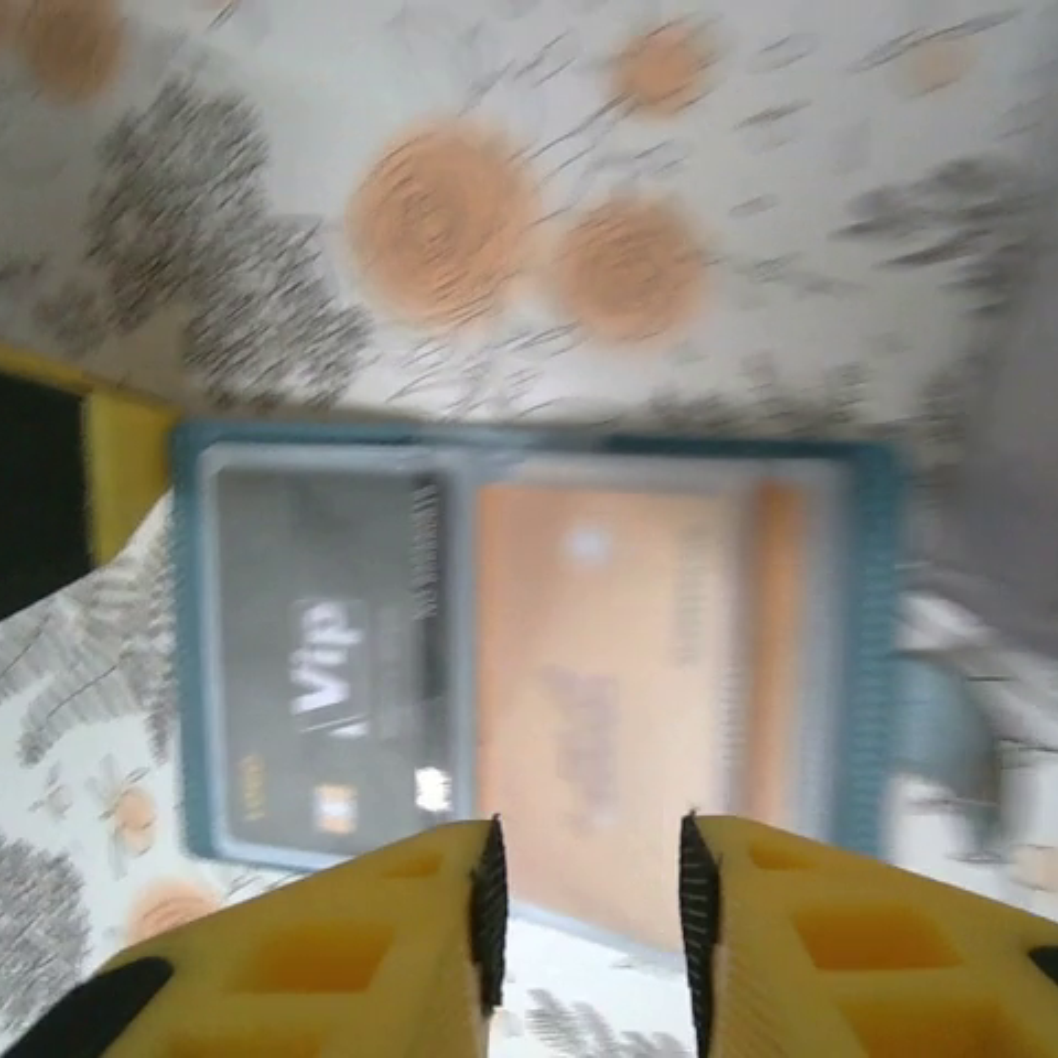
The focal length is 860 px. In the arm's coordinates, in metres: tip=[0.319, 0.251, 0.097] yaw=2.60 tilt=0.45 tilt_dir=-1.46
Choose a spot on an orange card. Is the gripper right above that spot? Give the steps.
Orange card: at (633, 662)
Going straight down, the gripper lands at: (698, 686)
Gap right in the image ~ -0.013 m
Gap up in the image ~ 0.004 m
Image right, in the arm's axes = (cos(yaw), sin(yaw)) = (cos(2.60), sin(2.60)) = (-0.857, 0.516)
Image up, in the arm's axes = (-sin(yaw), cos(yaw)) = (-0.516, -0.857)
Move = gap right * image right + gap up * image up = -0.013 * (-0.857, 0.516) + 0.004 * (-0.516, -0.857) = (0.009, -0.010) m
Goal = tip + move = (0.319, 0.251) + (0.009, -0.010) = (0.328, 0.241) m
Distance to move = sqrt(0.009**2 + (-0.010)**2) = 0.013 m
Lined up (within 0.02 m)? 0.013 < 0.02, so yes
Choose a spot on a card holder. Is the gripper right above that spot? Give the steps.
Card holder: at (534, 662)
Going straight down, the gripper lands at: (698, 686)
Gap right in the image ~ -0.033 m
Gap up in the image ~ 0.002 m
Image right, in the arm's axes = (cos(yaw), sin(yaw)) = (cos(2.60), sin(2.60)) = (-0.857, 0.516)
Image up, in the arm's axes = (-sin(yaw), cos(yaw)) = (-0.516, -0.857)
Move = gap right * image right + gap up * image up = -0.033 * (-0.857, 0.516) + 0.002 * (-0.516, -0.857) = (0.027, -0.019) m
Goal = tip + move = (0.319, 0.251) + (0.027, -0.019) = (0.346, 0.232) m
Distance to move = sqrt(0.027**2 + (-0.019)**2) = 0.033 m
Lined up (within 0.02 m)? 0.033 >= 0.02, so no
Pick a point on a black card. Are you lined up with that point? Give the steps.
Black card: at (327, 662)
Going straight down, the gripper lands at: (698, 686)
Gap right in the image ~ -0.082 m
Gap up in the image ~ -0.001 m
Image right, in the arm's axes = (cos(yaw), sin(yaw)) = (cos(2.60), sin(2.60)) = (-0.857, 0.516)
Image up, in the arm's axes = (-sin(yaw), cos(yaw)) = (-0.516, -0.857)
Move = gap right * image right + gap up * image up = -0.082 * (-0.857, 0.516) + (-0.001) * (-0.516, -0.857) = (0.071, -0.041) m
Goal = tip + move = (0.319, 0.251) + (0.071, -0.041) = (0.390, 0.210) m
Distance to move = sqrt(0.071**2 + (-0.041)**2) = 0.082 m
Lined up (within 0.02 m)? 0.082 >= 0.02, so no
